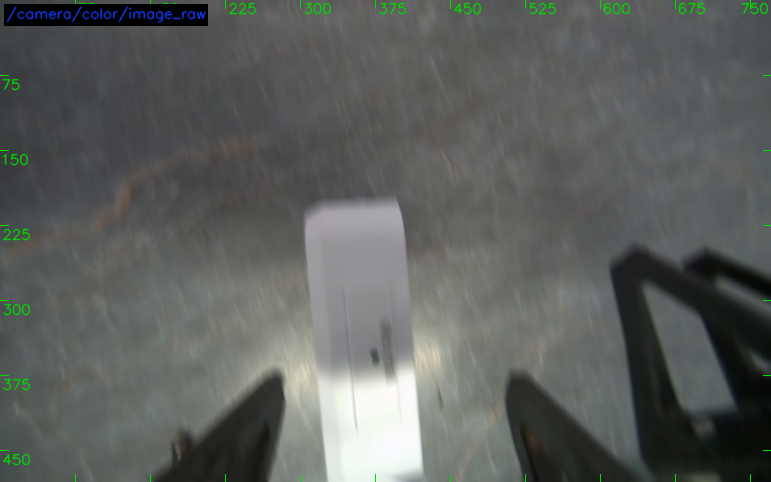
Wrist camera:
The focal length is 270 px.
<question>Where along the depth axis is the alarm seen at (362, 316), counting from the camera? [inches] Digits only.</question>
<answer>4.8</answer>
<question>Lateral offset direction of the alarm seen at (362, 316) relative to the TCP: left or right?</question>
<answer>left</answer>
